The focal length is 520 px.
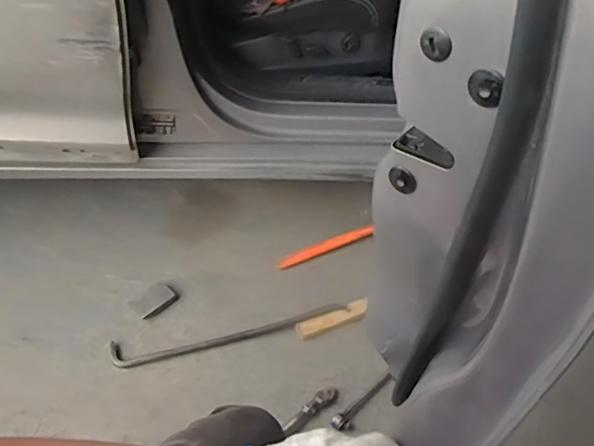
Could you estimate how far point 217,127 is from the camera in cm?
103.8

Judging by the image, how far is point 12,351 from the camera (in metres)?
1.050

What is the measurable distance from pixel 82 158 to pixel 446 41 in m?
0.912

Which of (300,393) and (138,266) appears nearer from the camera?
(300,393)

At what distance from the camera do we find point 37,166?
3.415 feet

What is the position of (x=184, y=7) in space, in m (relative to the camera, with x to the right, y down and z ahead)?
(-0.208, -0.399, 0.959)

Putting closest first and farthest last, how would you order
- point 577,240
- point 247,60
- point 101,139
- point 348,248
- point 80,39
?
1. point 577,240
2. point 80,39
3. point 101,139
4. point 247,60
5. point 348,248

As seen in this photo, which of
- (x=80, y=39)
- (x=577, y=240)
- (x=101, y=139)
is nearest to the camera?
(x=577, y=240)

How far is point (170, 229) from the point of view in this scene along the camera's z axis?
130.8 cm

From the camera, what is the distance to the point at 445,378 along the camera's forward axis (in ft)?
1.210

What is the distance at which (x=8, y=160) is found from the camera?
1004 millimetres

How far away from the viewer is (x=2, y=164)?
1.018 metres

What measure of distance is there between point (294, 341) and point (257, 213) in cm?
38.4

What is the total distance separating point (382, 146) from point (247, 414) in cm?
78.8

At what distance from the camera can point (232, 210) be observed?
1.363 metres

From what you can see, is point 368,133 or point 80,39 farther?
point 368,133

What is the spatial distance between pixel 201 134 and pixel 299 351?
0.494 metres

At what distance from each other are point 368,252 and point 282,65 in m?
0.468

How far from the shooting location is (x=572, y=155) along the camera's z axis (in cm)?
21.3

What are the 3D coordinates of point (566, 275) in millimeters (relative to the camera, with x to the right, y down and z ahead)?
(129, 25, 247)

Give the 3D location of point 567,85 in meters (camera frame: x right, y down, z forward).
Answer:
(0.104, -0.053, 0.199)

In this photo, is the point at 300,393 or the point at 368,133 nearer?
the point at 300,393

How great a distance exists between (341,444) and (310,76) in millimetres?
908
